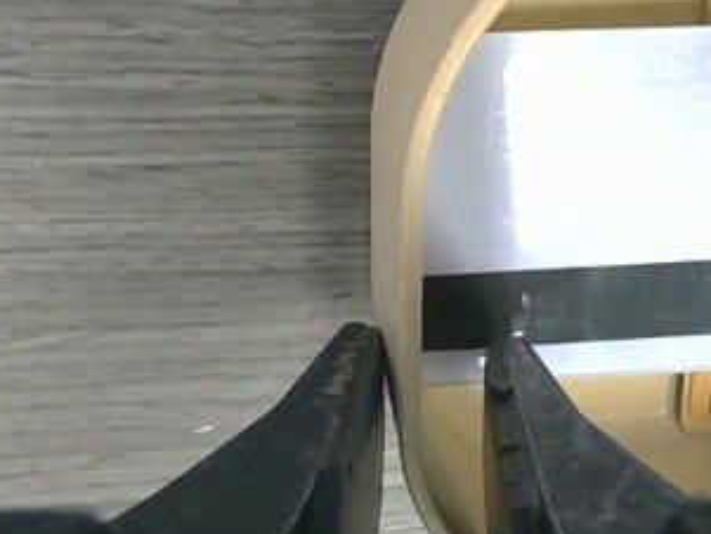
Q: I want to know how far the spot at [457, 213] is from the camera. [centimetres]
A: about 14.4 cm
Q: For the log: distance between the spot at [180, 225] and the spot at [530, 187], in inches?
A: about 2.1 in
